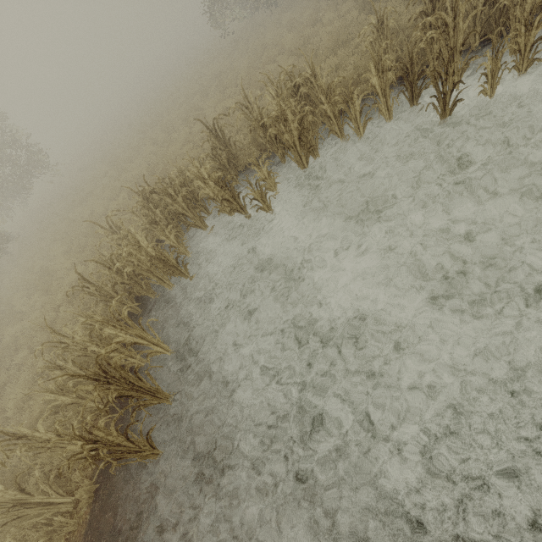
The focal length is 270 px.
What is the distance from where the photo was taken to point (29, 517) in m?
4.68

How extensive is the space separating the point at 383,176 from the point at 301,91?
11.0ft

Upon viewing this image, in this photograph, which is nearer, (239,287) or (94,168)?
(239,287)

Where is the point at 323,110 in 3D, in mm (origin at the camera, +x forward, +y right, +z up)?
(7254, 1394, 4296)

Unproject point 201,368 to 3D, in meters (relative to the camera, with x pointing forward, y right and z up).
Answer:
(5.30, -1.37, -1.91)

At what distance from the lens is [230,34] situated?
25078mm

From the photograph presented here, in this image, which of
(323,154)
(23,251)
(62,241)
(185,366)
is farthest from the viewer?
(23,251)

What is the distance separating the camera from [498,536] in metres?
2.54

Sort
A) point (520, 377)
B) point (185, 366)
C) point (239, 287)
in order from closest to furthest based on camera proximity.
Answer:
point (520, 377) < point (185, 366) < point (239, 287)

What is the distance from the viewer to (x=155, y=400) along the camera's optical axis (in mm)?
4793

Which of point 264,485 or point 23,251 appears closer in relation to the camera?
point 264,485

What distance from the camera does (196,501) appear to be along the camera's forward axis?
12.9 feet

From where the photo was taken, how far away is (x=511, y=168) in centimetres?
454

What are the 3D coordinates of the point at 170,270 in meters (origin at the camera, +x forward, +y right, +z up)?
(7.23, -2.68, 0.01)

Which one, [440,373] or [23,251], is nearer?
[440,373]

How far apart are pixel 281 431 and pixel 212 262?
14.5 ft

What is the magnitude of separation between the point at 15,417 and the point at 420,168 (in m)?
11.4

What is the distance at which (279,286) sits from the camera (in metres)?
5.59

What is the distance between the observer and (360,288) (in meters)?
4.70

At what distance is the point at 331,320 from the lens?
4.60 m

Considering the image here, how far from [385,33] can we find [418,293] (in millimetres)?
6660

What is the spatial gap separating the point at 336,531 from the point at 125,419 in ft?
14.3

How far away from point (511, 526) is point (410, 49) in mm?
9261
